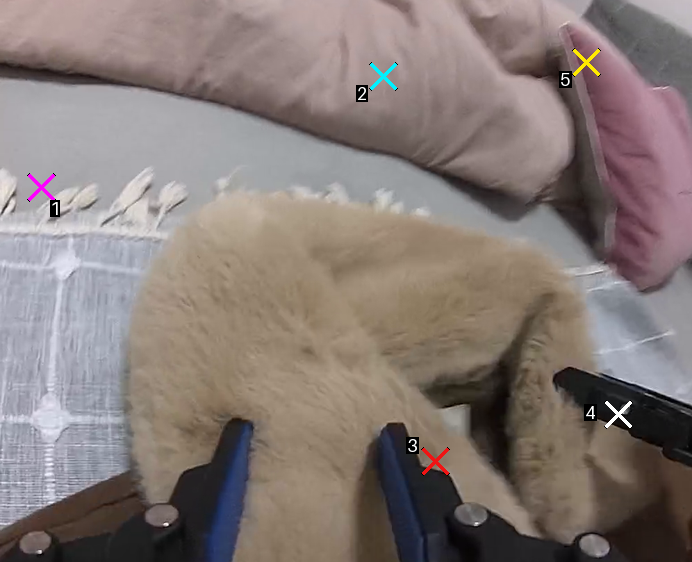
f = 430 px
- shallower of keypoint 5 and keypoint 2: keypoint 2
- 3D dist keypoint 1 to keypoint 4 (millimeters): 294
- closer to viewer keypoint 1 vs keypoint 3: keypoint 3
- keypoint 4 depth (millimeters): 149
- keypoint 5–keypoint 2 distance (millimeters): 309
